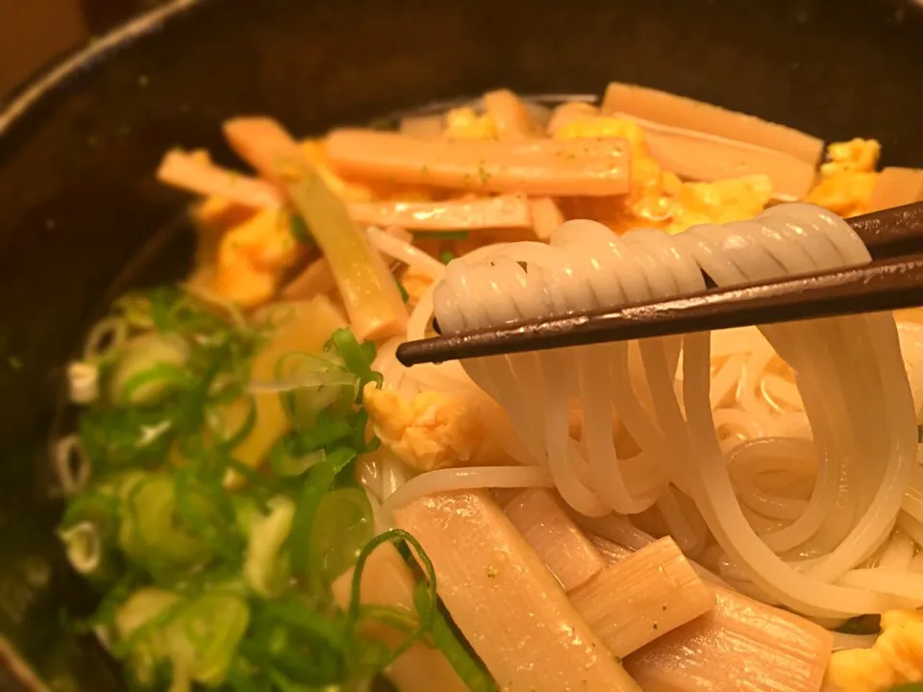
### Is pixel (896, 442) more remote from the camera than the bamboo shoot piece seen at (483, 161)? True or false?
False.

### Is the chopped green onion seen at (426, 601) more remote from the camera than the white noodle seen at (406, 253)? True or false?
False.

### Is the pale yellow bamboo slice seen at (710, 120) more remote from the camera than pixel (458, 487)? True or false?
True.

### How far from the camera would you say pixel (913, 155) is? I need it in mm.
227 mm.

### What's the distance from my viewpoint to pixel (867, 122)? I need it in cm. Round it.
23 cm.

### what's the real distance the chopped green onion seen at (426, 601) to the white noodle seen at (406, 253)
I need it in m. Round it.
0.06 m.

